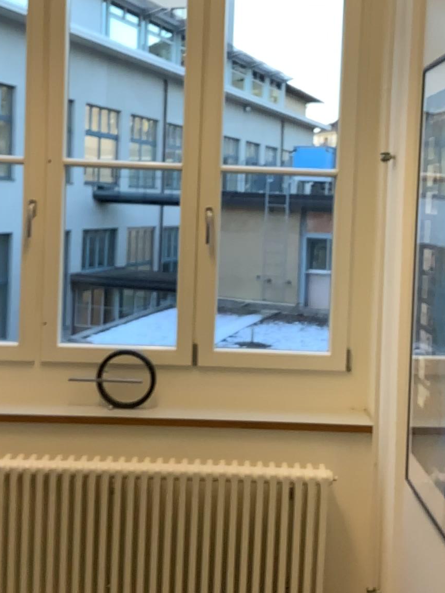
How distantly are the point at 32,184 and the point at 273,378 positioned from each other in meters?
1.22

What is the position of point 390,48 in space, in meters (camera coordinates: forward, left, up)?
(2.95, -0.61, 0.90)

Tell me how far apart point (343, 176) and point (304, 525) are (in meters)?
1.33

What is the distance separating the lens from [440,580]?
2273mm

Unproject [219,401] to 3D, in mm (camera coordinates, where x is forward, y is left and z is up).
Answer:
(3290, 12, -406)

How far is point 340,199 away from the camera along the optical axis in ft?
10.8

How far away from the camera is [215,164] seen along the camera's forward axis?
3.22 meters

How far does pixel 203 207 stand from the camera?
322 centimetres

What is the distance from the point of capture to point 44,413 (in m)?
3.24

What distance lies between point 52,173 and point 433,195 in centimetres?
160

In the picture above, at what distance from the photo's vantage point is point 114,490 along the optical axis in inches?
121

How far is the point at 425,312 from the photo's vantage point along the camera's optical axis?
2406 millimetres

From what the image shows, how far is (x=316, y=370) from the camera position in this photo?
11.0 feet

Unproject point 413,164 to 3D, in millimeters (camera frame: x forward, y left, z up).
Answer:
(2565, -596, 409)

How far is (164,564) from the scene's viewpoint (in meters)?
3.13
